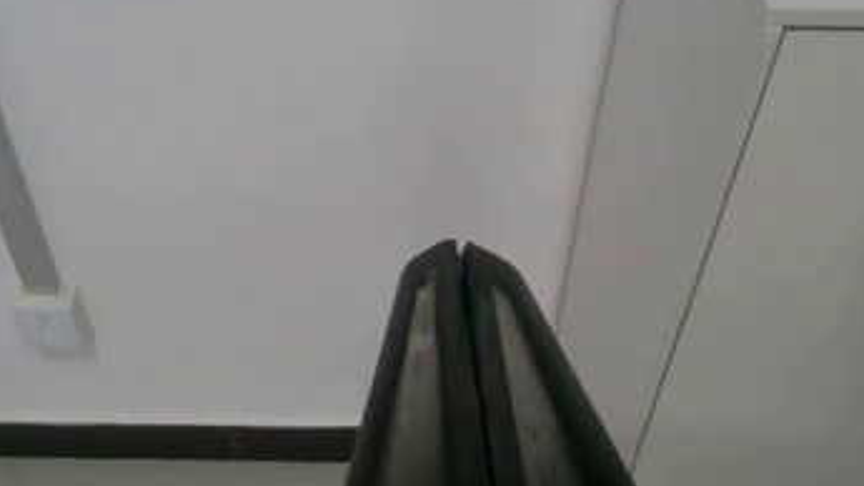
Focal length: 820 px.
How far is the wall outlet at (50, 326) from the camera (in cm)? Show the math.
Actual span ≈ 7.2 cm
Opposite edges: (17, 332), (86, 320)
Apparent span = √((86 − 17)² + (332 − 320)²) = 70 px
Distance from the camera = focal length × actual span ÷ apparent span = 820 × 7.2 ÷ 70 = 84.3 cm
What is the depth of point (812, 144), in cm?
42.0
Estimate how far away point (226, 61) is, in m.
0.675
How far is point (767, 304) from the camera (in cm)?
49.9
